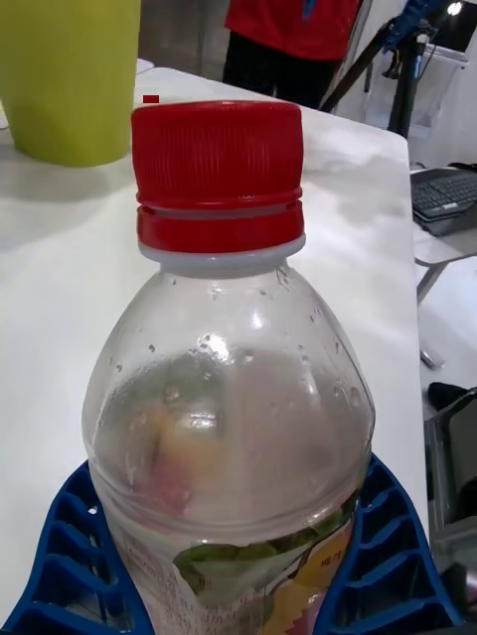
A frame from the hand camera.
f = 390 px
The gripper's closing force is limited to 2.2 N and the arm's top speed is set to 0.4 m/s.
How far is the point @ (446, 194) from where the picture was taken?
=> 101.0 cm.
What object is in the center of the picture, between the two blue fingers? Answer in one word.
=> Bottle
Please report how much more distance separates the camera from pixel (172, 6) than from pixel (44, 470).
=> 266.0 cm.
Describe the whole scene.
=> A clear plastic bottle with a red cap sits between two blue ribbed gripper fingers in front of a white table. A yellow-green container stands on the table at the upper left, and someone in a red top and dark pants is partly visible behind it. A black keyboard rests on another surface at the right.
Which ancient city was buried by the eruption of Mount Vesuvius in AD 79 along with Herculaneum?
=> Pompeii
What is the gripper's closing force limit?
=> 2.2 N
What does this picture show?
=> It shows a clear plastic bottle with a red cap held between blue gripper fingers over a white table.
